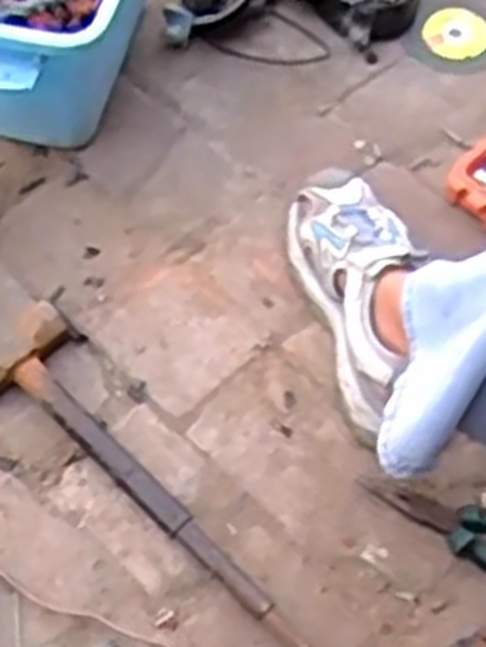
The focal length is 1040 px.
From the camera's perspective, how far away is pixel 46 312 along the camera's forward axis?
0.871 metres

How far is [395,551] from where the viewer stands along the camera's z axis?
2.709 ft

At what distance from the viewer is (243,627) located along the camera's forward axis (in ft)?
2.557

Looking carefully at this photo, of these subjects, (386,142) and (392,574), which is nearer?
(392,574)

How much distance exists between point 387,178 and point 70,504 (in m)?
0.444

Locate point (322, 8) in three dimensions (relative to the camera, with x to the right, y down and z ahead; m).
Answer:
(0.078, -0.316, 1.096)

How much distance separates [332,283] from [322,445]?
0.138m

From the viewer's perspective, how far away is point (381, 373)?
83.2 cm

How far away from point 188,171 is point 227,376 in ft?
0.728

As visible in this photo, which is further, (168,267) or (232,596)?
(168,267)

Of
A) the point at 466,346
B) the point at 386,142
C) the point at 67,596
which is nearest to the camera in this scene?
the point at 466,346

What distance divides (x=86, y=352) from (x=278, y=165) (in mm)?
270

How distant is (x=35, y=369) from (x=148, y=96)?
33.2cm

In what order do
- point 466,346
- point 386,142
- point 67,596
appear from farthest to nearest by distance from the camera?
1. point 386,142
2. point 67,596
3. point 466,346

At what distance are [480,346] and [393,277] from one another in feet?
0.656

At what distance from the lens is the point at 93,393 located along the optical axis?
876 millimetres

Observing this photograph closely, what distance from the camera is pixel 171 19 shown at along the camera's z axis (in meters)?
1.071

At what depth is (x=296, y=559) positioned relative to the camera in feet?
2.679

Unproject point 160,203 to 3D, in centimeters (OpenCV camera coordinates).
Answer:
(-7.8, -11.2, 98.5)

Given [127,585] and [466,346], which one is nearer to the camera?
[466,346]

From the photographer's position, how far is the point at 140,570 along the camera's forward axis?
0.798 metres

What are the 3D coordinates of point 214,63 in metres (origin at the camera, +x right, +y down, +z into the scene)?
(-0.030, -0.259, 1.072)

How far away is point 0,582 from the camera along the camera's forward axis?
775mm
